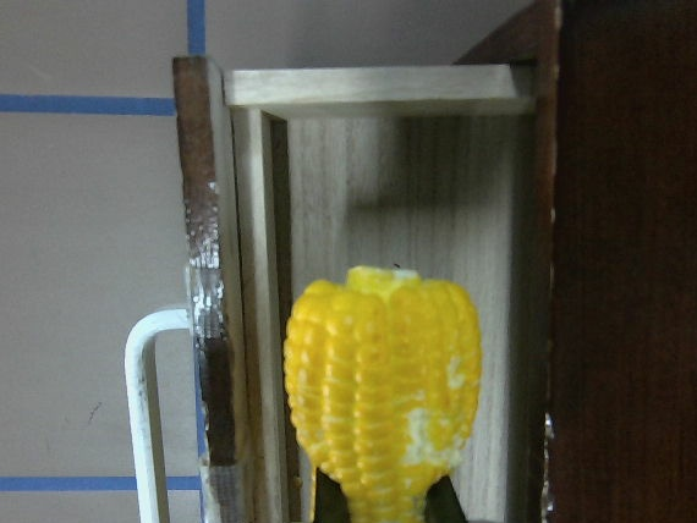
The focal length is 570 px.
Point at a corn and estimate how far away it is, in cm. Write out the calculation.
Position in the image: (383, 357)
Edge pixels: (295, 426), (471, 426)
Size in the image = 471 - 295 = 176 px
Real size ≈ 4.4 cm
Distance from the camera = focal length * real size / size in the image = 570 * 4.4 / 176 = 14.2 cm
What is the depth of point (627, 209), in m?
0.146
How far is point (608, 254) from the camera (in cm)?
14.9
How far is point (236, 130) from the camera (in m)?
0.172
